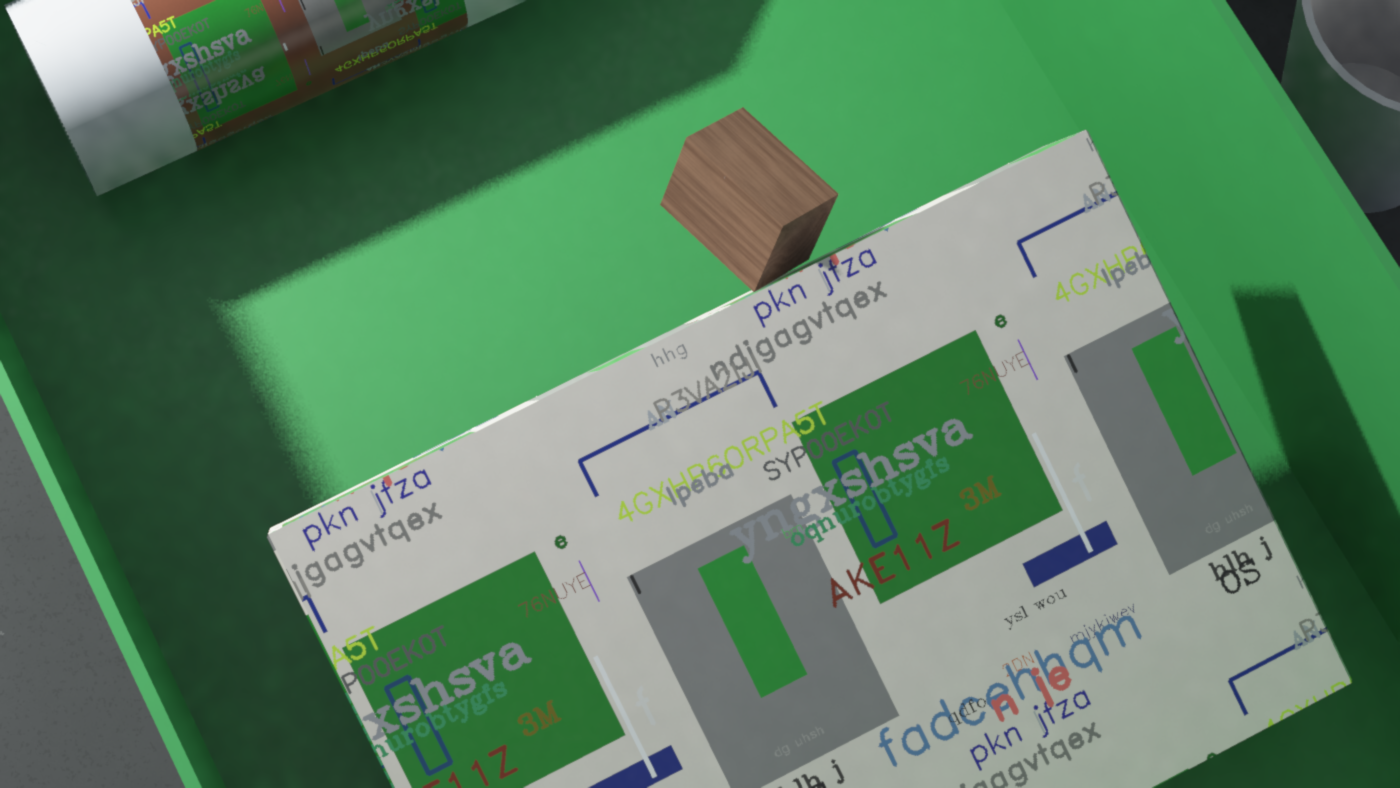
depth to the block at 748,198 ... 35.6 inches
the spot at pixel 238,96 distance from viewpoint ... 40.2 inches
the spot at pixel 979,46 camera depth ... 42.9 inches
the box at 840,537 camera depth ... 35.7 inches
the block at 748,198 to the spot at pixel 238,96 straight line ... 8.7 inches
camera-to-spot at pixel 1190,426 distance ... 36.3 inches
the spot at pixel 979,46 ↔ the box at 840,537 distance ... 10.4 inches
